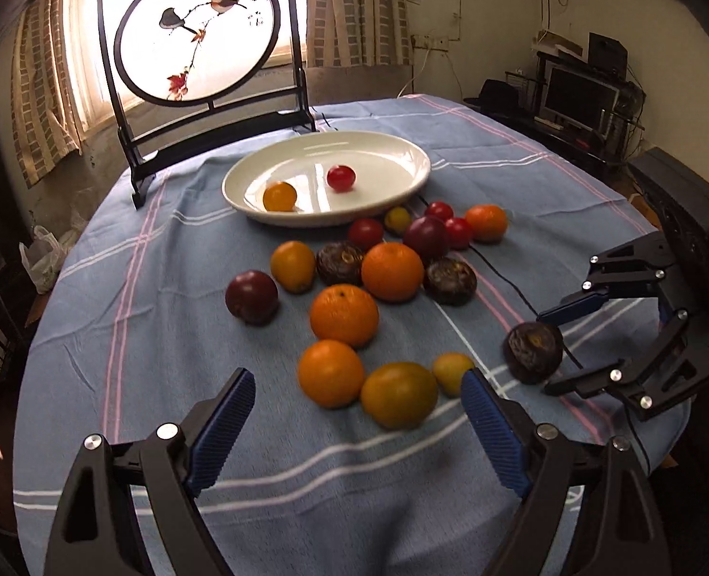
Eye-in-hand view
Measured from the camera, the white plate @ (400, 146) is 37.5 centimetres away.
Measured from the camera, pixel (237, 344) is 19.6 centimetres away.
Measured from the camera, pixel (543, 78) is 103.4 centimetres away.
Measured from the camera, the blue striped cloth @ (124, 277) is 25.6 centimetres away.
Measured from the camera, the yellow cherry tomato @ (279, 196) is 28.3 centimetres away.
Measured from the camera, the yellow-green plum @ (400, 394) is 13.5 centimetres away.
